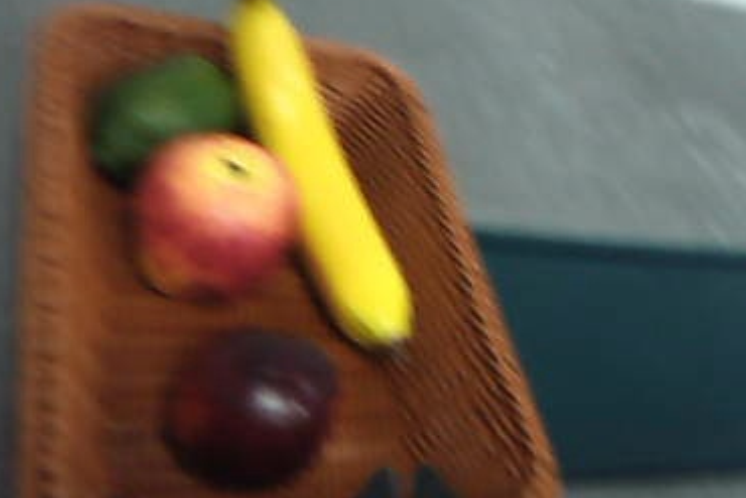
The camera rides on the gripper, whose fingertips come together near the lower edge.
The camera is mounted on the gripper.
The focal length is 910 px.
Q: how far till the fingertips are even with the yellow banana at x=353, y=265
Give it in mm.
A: Roughly 283 mm ahead of the tips.
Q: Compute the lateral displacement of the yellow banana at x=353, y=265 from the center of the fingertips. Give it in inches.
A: Maybe 1.0 in left.
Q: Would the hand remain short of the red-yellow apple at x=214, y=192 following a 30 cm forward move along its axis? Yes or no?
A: No.
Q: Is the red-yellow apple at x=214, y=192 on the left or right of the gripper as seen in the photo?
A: I'd say left.
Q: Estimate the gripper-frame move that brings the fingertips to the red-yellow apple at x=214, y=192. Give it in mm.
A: Move the gripper 79 mm left, 27 mm down and 255 mm forward.
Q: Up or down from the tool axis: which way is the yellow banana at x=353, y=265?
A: In the gripper's own frame, pointing straight at the yellow banana at x=353, y=265 requires the gripper to move down.
